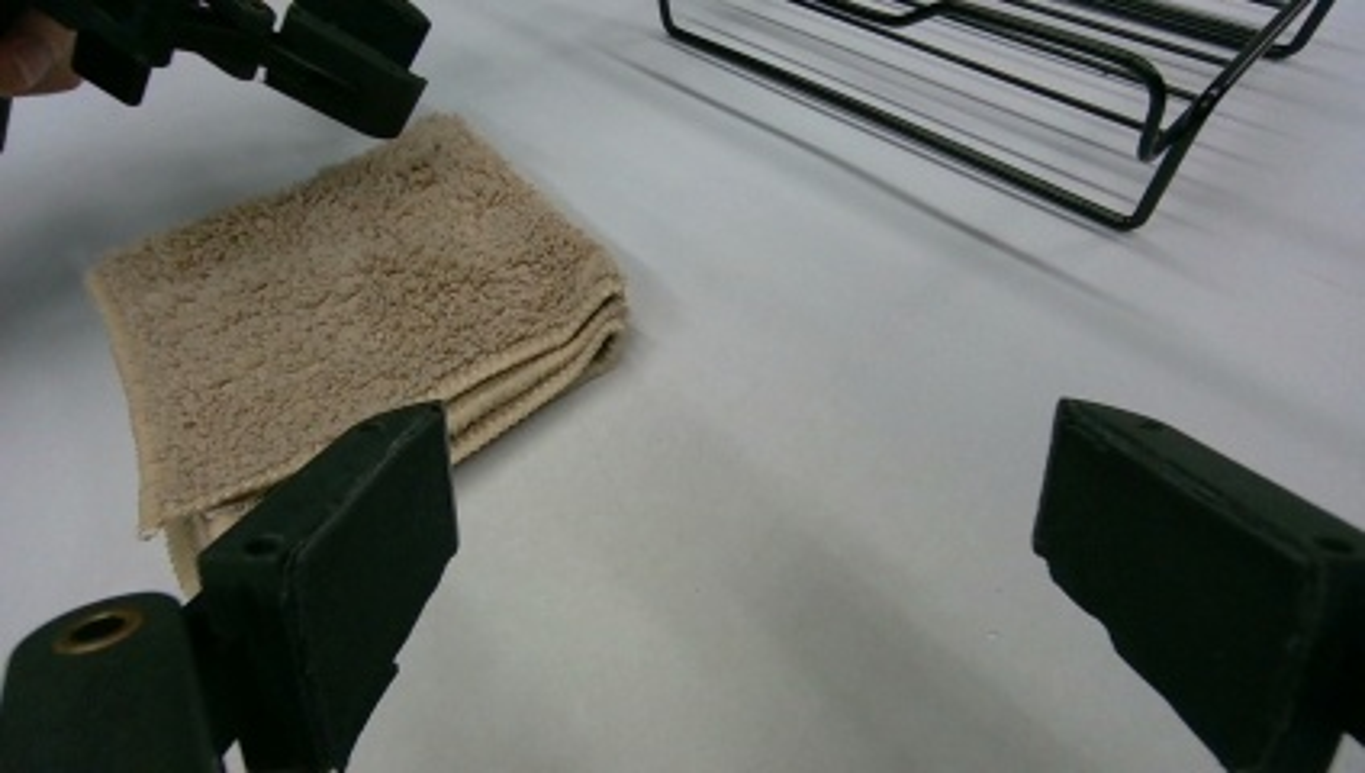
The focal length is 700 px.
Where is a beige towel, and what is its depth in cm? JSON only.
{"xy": [400, 285], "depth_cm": 20.2}
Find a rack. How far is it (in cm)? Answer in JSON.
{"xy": [1031, 88], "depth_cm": 24.2}
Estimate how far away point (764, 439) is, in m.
0.176
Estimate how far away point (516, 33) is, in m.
0.312
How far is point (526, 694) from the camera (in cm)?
14.7
